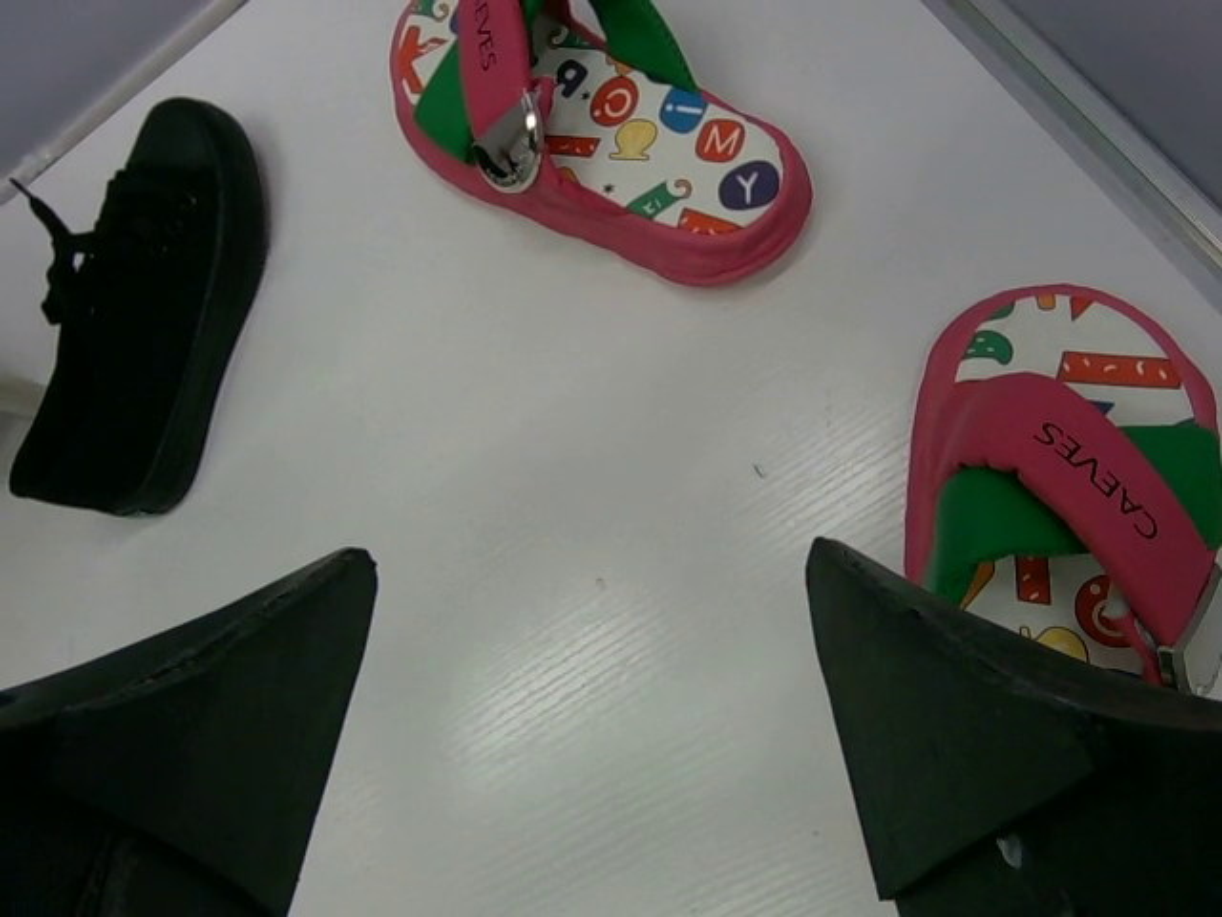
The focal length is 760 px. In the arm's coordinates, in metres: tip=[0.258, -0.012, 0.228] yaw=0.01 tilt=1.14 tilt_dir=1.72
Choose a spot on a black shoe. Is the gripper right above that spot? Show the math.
Black shoe: at (134, 306)
Spot straight below the gripper: (739, 613)
Error right in the picture ≈ -0.309 m
Error up in the picture ≈ 0.169 m
Picture right, in the arm's axes = (cos(yaw), sin(yaw)) = (cos(0.01), sin(0.01)) = (1.000, 0.010)
Picture up, in the arm's axes = (-sin(yaw), cos(yaw)) = (-0.010, 1.000)
Move = error right × picture right + error up × picture up = -0.309 × (1.000, 0.010) + 0.169 × (-0.010, 1.000) = (-0.311, 0.166) m
Target = tip + move = (0.258, -0.012) + (-0.311, 0.166) = (-0.053, 0.154) m
Distance to move = √((-0.311)² + 0.166²) = 0.353 m
Lined up (within 0.02 m)? 0.353 ≥ 0.02, so no
